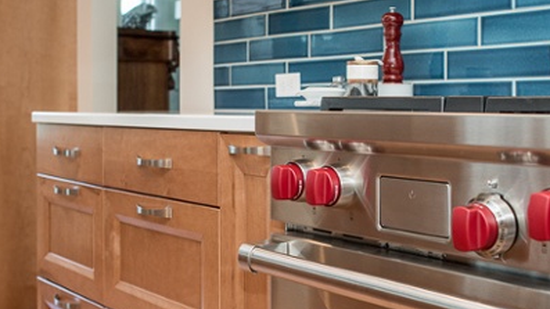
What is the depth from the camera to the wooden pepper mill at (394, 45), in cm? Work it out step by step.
Opposite edges: (392, 7), (393, 83)
True span across the line of sight ≈ 16.8 cm
Apparent span = √((393 - 392)² + (83 - 7)²) = 76 px
Focal length ≈ 890 px
Depth = focal length × true span / apparent span = 890 × 16.8 / 76 = 196.7 cm
